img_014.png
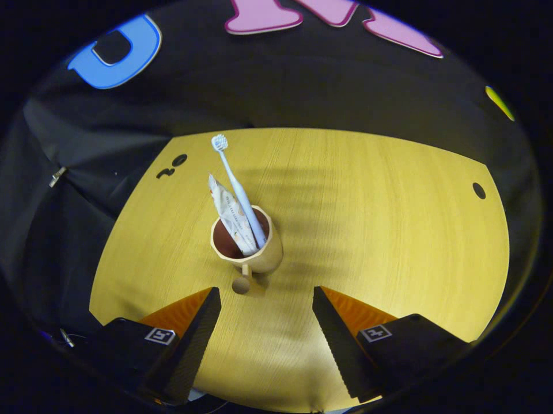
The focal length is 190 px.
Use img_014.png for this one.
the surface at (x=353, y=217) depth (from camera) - 31.4 cm
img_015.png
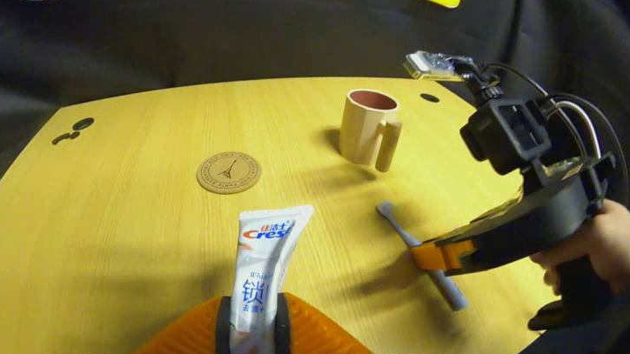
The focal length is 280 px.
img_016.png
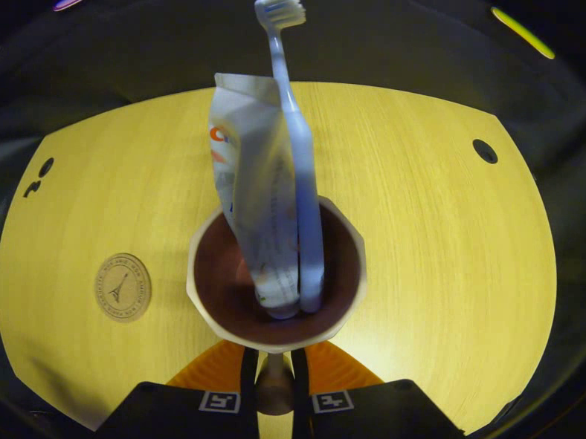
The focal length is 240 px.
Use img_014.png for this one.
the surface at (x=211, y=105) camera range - 38.3 cm
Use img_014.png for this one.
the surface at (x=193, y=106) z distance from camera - 38.5 cm
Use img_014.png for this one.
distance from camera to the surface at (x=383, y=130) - 37.5 cm
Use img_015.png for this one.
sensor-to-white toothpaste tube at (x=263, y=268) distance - 13.5 cm
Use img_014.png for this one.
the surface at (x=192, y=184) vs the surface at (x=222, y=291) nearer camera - the surface at (x=222, y=291)
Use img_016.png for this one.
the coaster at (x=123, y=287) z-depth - 22.1 cm
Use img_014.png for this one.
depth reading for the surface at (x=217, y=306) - 12.4 cm
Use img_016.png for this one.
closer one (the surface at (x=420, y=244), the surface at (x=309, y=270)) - the surface at (x=309, y=270)
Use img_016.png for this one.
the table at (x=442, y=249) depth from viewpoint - 24.3 cm
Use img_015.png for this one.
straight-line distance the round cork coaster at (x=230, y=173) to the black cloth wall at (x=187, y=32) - 37.9 cm
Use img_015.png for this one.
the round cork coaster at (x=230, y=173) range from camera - 37.1 cm
